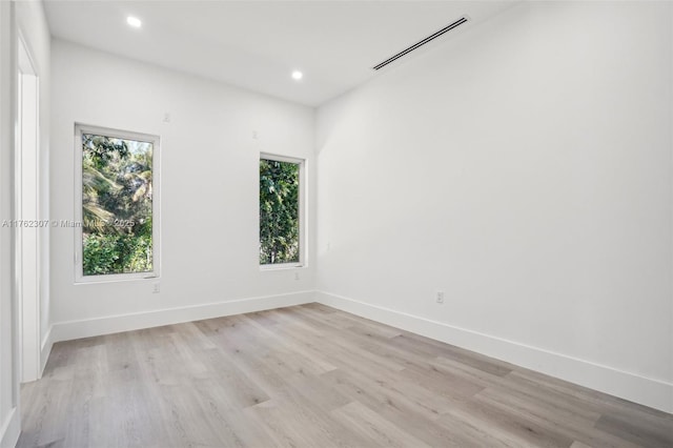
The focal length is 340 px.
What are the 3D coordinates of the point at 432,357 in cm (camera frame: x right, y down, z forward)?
(83, 114, 291)

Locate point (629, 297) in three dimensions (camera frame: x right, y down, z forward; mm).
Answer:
(1918, 479, 2215)

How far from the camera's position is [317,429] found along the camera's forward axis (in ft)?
6.10

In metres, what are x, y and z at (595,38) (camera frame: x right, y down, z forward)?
(1.82, -1.30, 2.37)

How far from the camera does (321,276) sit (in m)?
5.02

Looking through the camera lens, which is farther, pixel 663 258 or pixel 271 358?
pixel 271 358

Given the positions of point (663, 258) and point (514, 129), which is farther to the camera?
point (514, 129)

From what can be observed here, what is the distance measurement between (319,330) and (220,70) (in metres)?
3.19

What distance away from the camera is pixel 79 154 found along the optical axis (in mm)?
3463

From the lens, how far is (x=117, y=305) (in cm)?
355

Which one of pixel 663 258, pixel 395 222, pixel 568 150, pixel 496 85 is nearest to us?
pixel 663 258

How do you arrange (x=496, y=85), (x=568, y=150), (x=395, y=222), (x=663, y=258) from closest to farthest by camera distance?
(x=663, y=258)
(x=568, y=150)
(x=496, y=85)
(x=395, y=222)

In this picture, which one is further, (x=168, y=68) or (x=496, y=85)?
(x=168, y=68)

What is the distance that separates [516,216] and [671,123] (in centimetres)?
107

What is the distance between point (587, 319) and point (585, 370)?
0.36 metres

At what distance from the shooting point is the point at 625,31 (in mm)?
2244

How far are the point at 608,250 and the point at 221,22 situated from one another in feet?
11.7

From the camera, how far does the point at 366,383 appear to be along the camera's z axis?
2.42 m

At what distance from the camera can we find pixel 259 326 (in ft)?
12.5

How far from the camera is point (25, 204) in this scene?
2500mm

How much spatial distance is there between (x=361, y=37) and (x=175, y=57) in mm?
2019

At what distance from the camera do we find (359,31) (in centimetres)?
312

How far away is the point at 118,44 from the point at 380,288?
3.79 metres
